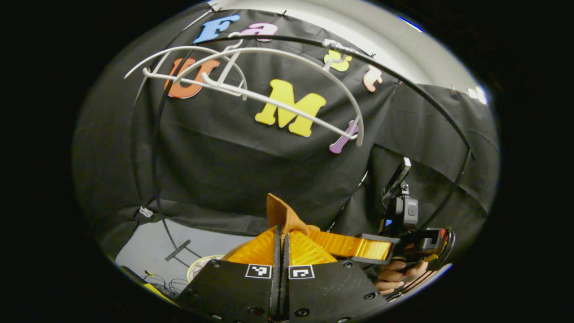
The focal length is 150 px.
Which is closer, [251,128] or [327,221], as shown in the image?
[251,128]

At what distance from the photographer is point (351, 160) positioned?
0.93 metres

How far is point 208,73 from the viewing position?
1.597ft

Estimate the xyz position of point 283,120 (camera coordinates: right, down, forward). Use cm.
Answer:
(-3.7, -26.7, 74.1)

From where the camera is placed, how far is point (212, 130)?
0.65m

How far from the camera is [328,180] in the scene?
973 mm

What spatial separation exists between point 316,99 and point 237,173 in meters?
0.65

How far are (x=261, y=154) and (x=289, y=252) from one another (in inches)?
28.59

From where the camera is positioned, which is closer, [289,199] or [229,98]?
[229,98]

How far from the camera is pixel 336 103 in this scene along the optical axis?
741 mm

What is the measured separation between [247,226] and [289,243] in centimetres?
112.0

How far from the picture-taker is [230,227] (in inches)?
39.93

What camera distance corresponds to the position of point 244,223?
1.02 metres

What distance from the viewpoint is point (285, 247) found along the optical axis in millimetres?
92

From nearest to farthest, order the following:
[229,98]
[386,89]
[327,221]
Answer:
[229,98] → [386,89] → [327,221]

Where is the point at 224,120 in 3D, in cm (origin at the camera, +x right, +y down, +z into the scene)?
(-32.9, -24.7, 64.5)

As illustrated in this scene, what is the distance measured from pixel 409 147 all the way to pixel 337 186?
601 mm

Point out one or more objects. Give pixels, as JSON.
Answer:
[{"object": "thin black rail", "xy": [287, 39]}, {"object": "grey floor", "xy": [148, 246]}]
